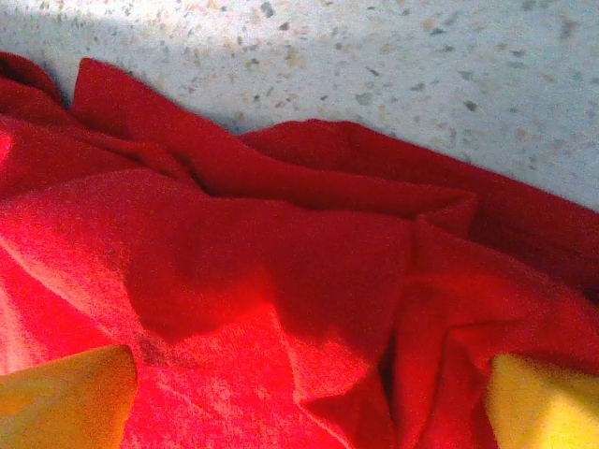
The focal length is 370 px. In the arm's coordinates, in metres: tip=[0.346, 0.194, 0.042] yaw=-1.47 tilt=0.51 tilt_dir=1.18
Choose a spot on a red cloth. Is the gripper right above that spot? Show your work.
Red cloth: at (279, 266)
Where the gripper would land: (306, 364)
Gap right in the picture ≈ -0.001 m
Gap up in the picture ≈ 0.029 m
Picture right, in the arm's axes = (cos(yaw), sin(yaw)) = (cos(-1.47), sin(-1.47)) = (0.101, -0.995)
Picture up, in the arm's axes = (-sin(yaw), cos(yaw)) = (0.995, 0.101)
Move = gap right · picture right + gap up · picture up = -0.001 · (0.101, -0.995) + 0.029 · (0.995, 0.101) = (0.029, 0.004) m
New position = tip + move = (0.346, 0.194) + (0.029, 0.004) = (0.375, 0.198) m
Distance to move = √(0.029² + 0.004²) = 0.029 m
Lined up (within 0.02 m)? 0.029 ≥ 0.02, so no
